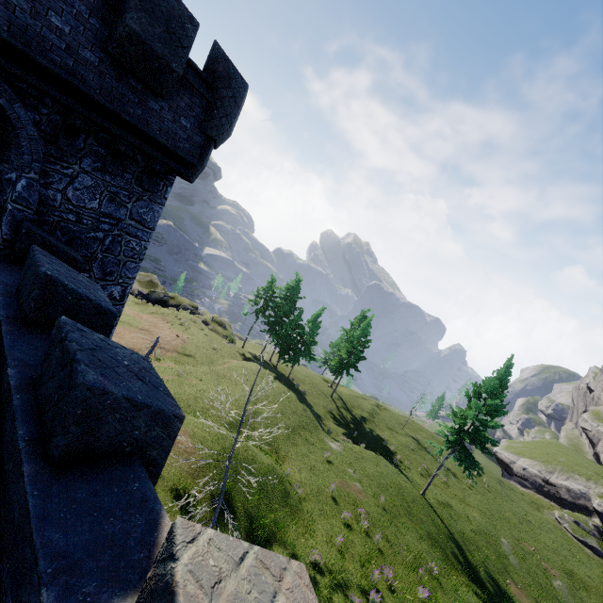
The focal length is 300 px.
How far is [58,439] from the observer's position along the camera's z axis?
2.73 m

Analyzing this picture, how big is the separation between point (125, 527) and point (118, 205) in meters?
7.99

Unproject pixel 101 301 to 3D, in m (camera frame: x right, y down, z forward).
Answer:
(-3.50, -0.01, 5.28)

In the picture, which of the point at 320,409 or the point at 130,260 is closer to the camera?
the point at 130,260

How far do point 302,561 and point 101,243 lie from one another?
16592 millimetres

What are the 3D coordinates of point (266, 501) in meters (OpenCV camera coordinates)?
(-1.99, 11.28, 16.98)

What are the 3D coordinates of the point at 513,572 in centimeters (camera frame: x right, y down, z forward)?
(1833, 2347, 2612)

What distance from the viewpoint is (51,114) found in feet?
20.6

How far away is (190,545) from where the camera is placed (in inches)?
67.9

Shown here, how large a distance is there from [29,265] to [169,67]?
206 inches

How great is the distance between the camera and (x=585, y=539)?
3559cm

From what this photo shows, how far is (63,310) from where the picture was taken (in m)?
4.80

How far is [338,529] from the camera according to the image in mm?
18578

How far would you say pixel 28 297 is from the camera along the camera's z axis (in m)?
4.60

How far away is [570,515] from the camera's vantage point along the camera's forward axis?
38.3 meters

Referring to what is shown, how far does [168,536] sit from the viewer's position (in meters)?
1.80

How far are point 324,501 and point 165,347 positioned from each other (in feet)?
76.9

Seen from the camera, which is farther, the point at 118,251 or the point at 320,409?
the point at 320,409

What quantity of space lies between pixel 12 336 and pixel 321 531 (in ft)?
64.1

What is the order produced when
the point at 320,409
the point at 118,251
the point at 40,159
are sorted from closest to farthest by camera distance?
1. the point at 40,159
2. the point at 118,251
3. the point at 320,409

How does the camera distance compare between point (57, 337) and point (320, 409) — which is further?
point (320, 409)

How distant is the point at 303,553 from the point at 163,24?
832 inches

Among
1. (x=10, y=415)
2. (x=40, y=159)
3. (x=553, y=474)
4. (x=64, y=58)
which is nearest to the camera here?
(x=10, y=415)
